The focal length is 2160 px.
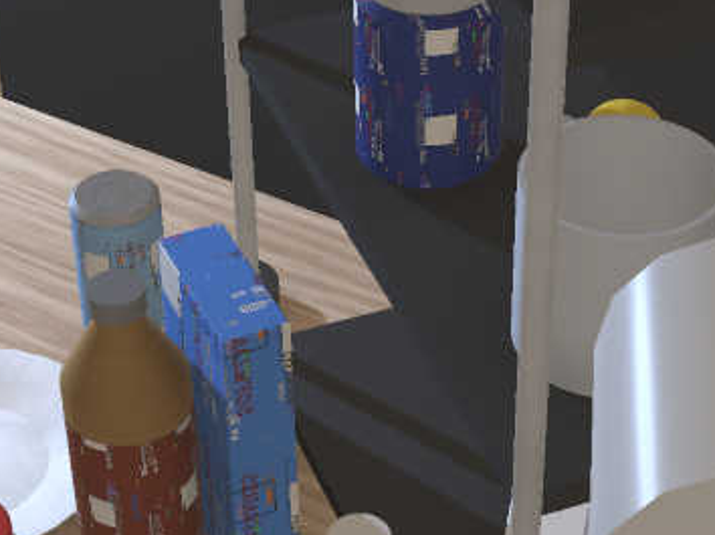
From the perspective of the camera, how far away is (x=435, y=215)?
104.7 cm

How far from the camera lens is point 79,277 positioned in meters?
1.259

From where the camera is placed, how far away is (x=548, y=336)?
83.6cm

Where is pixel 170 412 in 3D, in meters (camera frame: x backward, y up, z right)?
(-1.099, -0.074, -0.095)

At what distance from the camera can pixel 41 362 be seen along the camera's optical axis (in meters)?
1.301

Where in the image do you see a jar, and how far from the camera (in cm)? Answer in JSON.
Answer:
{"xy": [425, 63], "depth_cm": 101.0}

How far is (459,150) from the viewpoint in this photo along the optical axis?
3.426 feet

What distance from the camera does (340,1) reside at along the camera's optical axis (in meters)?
1.663

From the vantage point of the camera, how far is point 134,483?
1.115 m

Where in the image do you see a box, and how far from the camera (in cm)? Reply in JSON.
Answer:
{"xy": [237, 394], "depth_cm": 108.3}

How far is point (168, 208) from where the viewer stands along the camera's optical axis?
4.751 feet
